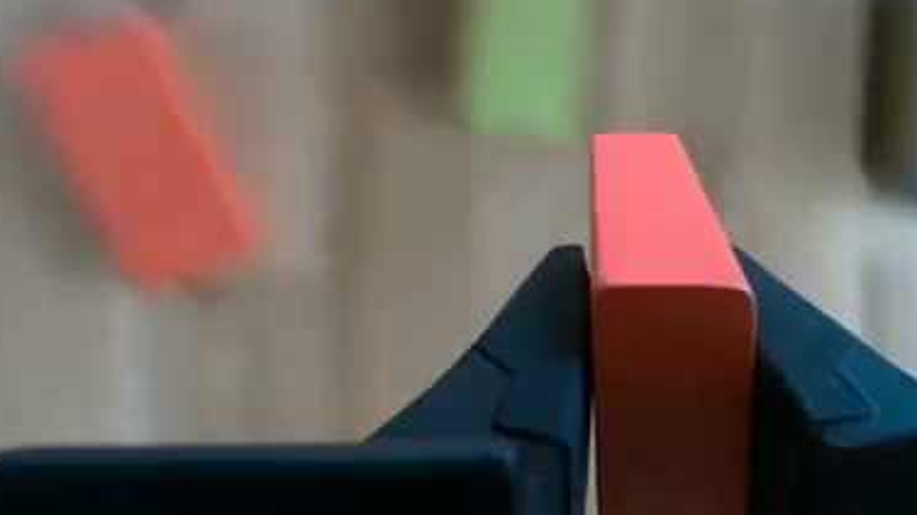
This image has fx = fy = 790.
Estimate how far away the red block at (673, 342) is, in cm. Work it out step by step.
Physical span ≈ 1.5 cm
Opposite edges: (593, 342), (754, 342)
Span in pixels = 754 - 593 = 161 px
Distance from the camera = focal length × physical span / span in pixels = 790 × 1.5 / 161 = 7.4 cm
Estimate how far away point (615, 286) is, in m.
0.072
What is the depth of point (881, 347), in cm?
28.6
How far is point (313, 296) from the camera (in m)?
0.214
